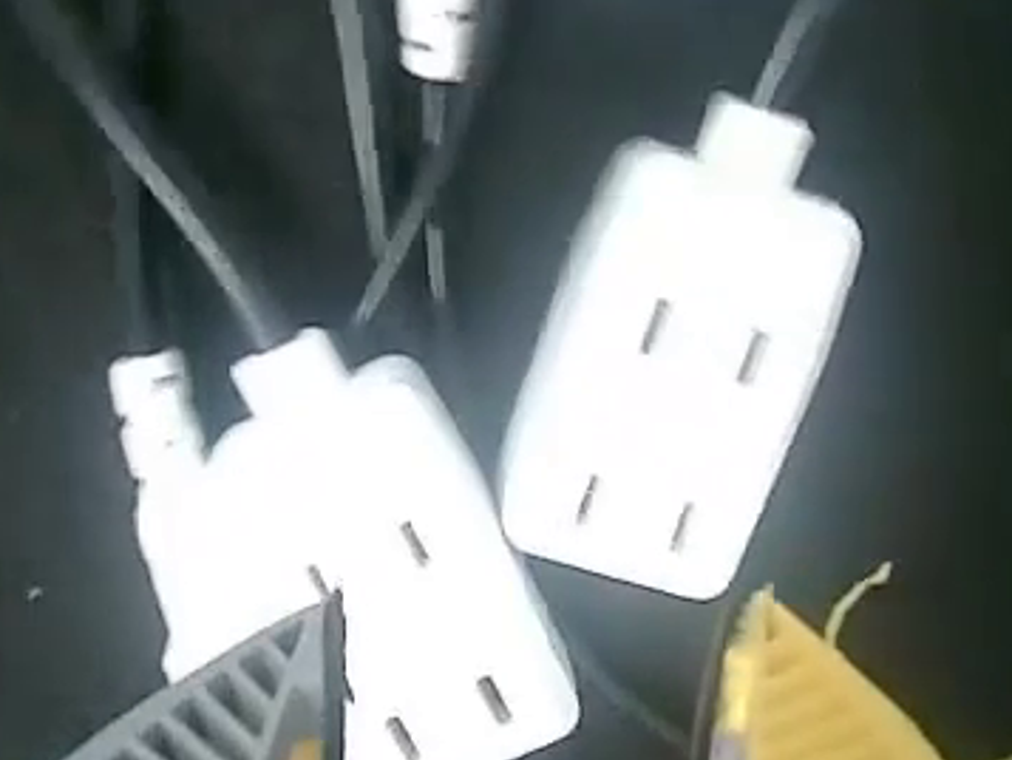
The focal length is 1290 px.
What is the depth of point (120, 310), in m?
0.16
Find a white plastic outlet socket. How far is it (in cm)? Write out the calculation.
Pixel: (678, 395)
Opposite edges: (602, 578), (765, 112)
Size in the image = sqrt((765 - 602)^2 + (578 - 112)^2) = 494 px
True size ≈ 5.5 cm
Depth = focal length * true size / size in the image = 1290 * 5.5 / 494 = 14.4 cm
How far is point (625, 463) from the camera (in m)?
0.15
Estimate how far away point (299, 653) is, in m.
0.12
